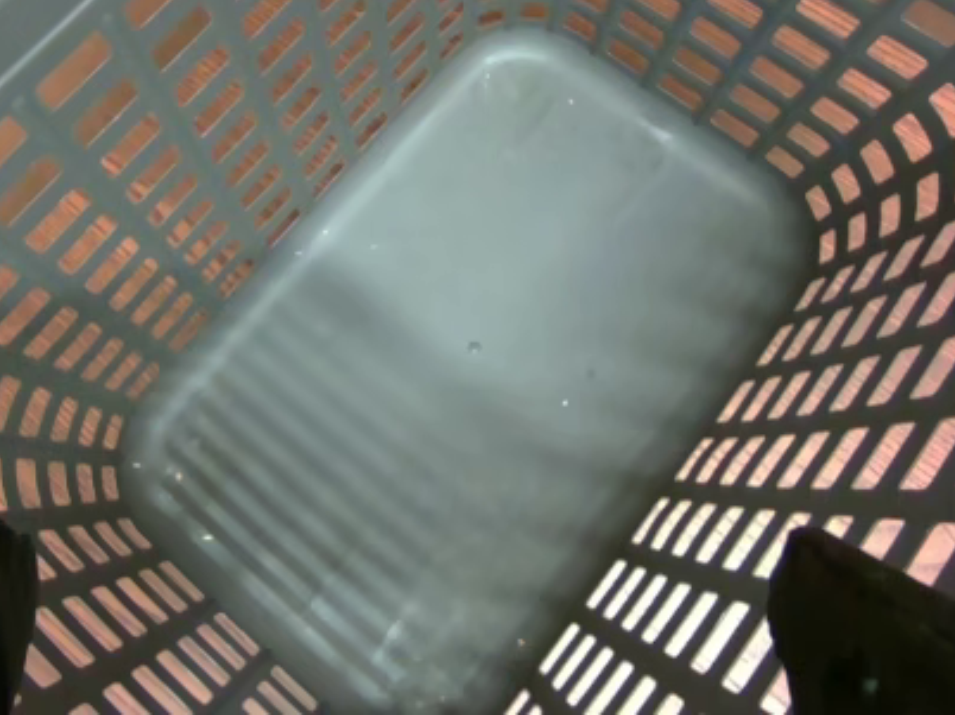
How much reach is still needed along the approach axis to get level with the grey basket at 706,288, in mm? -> 271 mm
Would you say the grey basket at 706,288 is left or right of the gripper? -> Right
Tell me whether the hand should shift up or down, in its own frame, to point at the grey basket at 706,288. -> Down
